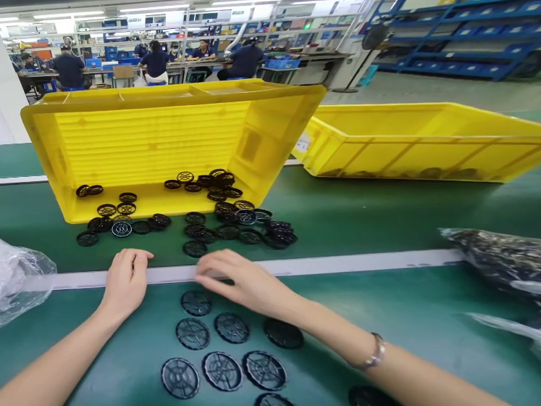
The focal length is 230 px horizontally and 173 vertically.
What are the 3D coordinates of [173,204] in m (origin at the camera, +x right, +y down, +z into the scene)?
(-0.201, 0.011, 0.553)

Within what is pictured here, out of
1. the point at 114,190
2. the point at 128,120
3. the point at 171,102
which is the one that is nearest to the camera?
the point at 171,102

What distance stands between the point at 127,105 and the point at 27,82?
513.2cm

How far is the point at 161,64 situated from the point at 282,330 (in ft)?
14.245

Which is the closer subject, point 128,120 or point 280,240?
point 128,120

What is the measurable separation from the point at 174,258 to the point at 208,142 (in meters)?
0.383

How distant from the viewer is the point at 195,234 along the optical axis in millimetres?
506

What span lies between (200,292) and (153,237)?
0.161m

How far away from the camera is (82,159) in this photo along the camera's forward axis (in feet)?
1.422

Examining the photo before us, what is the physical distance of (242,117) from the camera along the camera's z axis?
0.582 m

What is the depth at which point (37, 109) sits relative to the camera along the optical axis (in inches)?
8.28

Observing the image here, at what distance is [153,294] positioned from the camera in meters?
0.366

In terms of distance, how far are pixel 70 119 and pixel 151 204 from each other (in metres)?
0.326

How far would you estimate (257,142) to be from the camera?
58.3 cm

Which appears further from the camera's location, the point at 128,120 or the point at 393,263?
the point at 393,263

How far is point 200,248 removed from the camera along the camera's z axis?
482mm

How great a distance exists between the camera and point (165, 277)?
0.378 meters

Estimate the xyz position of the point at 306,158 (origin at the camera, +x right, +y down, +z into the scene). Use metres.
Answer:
(0.103, -0.192, 0.932)

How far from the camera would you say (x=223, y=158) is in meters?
0.667

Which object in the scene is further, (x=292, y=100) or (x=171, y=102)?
(x=292, y=100)

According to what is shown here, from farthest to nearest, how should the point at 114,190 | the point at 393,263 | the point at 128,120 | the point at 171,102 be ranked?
1. the point at 393,263
2. the point at 114,190
3. the point at 128,120
4. the point at 171,102

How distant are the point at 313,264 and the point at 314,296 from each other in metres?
0.074

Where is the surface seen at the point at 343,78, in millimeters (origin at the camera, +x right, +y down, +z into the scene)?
(1265, -3250, 5961)
